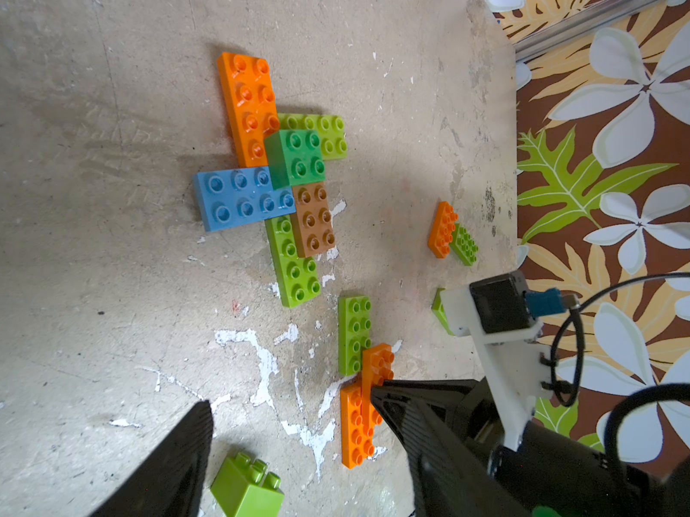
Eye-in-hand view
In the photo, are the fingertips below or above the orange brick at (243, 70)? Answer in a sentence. In the photo, the fingertips are below the orange brick at (243, 70).
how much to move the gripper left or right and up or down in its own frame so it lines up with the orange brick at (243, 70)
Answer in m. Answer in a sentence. It's 0.042 meters to the left and 0.101 meters up in the gripper's frame.
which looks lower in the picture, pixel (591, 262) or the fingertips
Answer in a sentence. In the picture, the fingertips appear lower than pixel (591, 262).
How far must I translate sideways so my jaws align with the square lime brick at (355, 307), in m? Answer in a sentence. Seen from the wrist camera, the square lime brick at (355, 307) is offset from the fingertips by 0.038 meters to the right.
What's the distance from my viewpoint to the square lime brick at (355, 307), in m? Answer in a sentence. The estimated depth of the square lime brick at (355, 307) from the camera is 0.258 meters.
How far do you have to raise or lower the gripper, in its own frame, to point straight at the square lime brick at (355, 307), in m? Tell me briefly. Move the gripper 0.069 meters down.
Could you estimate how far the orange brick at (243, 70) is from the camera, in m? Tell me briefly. The orange brick at (243, 70) sits 0.175 meters from the camera.
